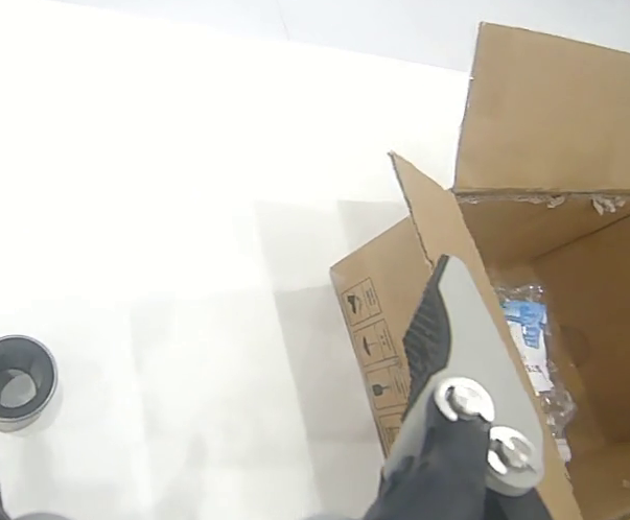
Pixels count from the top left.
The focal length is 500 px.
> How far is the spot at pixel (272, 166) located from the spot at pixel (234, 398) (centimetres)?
24.7 cm
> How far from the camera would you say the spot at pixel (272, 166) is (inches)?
21.1 in
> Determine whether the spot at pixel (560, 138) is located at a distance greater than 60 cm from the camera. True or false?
false
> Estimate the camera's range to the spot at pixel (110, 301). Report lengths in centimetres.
38.6 cm
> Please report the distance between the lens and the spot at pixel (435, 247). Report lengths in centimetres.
28.1 cm
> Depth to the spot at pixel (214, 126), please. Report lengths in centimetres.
51.5 cm
